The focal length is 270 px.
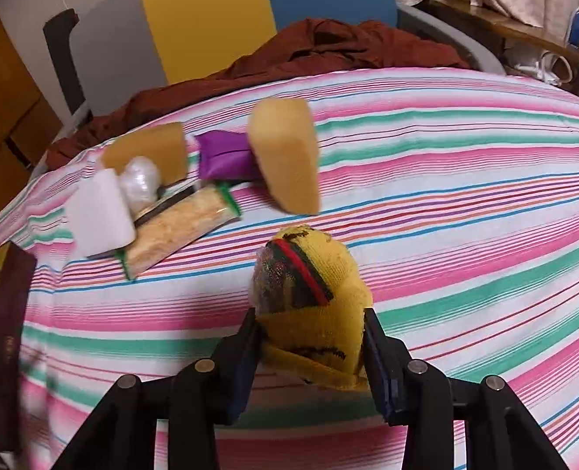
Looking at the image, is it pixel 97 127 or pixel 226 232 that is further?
pixel 97 127

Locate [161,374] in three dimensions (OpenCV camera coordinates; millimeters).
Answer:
(-84, 88, 143)

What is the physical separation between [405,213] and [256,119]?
0.115m

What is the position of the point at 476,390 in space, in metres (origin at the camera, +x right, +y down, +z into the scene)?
(0.060, 0.050, 0.061)

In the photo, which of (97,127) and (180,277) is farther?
(97,127)

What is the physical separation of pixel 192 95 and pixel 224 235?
264 millimetres

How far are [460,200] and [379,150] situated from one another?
78 millimetres

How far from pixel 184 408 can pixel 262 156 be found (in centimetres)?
13.5

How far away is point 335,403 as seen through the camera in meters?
0.118

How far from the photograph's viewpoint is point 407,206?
17.2 cm

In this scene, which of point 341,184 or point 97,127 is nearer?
point 341,184

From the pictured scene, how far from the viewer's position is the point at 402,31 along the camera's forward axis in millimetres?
402

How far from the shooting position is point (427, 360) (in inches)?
4.68

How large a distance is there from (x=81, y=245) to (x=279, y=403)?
0.214 m

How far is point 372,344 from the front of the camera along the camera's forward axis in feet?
0.291

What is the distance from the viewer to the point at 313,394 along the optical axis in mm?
123

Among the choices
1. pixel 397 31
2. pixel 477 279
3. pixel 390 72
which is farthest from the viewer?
pixel 397 31

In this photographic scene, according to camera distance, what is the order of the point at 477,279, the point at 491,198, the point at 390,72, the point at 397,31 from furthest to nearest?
the point at 397,31 > the point at 390,72 > the point at 491,198 > the point at 477,279

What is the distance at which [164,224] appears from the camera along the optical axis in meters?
0.185

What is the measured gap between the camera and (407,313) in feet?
0.446

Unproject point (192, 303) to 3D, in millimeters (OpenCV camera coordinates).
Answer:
(-66, 45, 168)

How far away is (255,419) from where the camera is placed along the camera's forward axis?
121mm

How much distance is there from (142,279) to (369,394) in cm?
17.6
